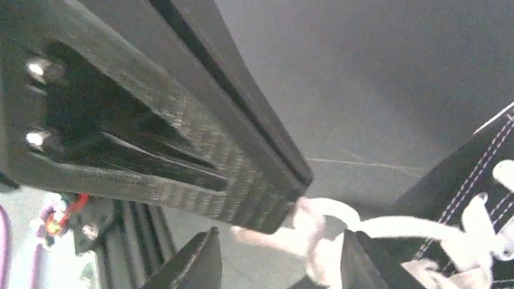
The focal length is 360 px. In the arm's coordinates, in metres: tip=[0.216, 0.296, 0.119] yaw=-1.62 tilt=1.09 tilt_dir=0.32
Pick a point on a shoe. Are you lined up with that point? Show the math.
Shoe: at (475, 233)
Going straight down, the gripper lands at: (281, 249)
Error right in the picture ~ 0.040 m
Error up in the picture ~ 0.011 m
Picture right, in the arm's axes = (cos(yaw), sin(yaw)) = (cos(-1.62), sin(-1.62)) = (-0.049, -0.999)
Picture up, in the arm's axes = (-sin(yaw), cos(yaw)) = (0.999, -0.049)
Move = error right * picture right + error up * picture up = 0.040 * (-0.049, -0.999) + 0.011 * (0.999, -0.049) = (0.009, -0.040) m
Target = tip + move = (0.216, 0.296) + (0.009, -0.040) = (0.225, 0.256) m
Length of the move = sqrt(0.009**2 + (-0.040)**2) = 0.041 m
Lined up (within 0.02 m)? 0.041 >= 0.02, so no
